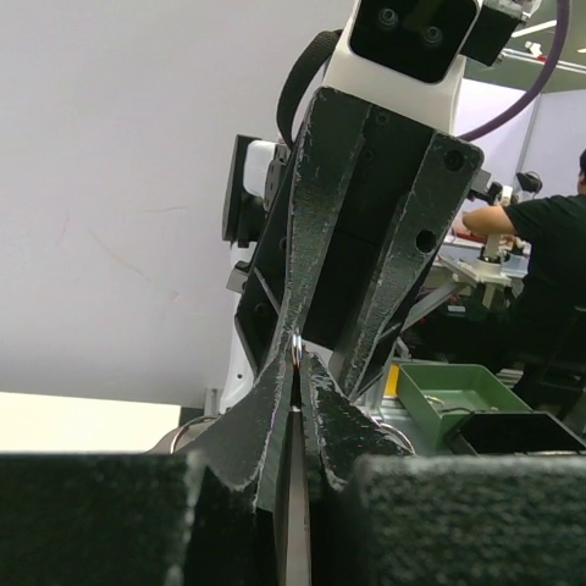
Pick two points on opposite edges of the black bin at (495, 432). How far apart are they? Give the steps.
Actual span ≈ 18.8 cm
Edge pixels: (449, 433), (573, 433)
Span in the image = 573 - 449 = 124 px
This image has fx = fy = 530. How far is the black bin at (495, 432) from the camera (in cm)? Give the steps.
Distance from the camera = focal length * actual span / span in the image = 530 * 18.8 / 124 = 80.4 cm
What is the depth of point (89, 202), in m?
0.80
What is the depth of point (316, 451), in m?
0.08
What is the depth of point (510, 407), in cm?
95.8
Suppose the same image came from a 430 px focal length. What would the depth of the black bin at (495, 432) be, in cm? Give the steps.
Distance from the camera = focal length * actual span / span in the image = 430 * 18.8 / 124 = 65.2 cm
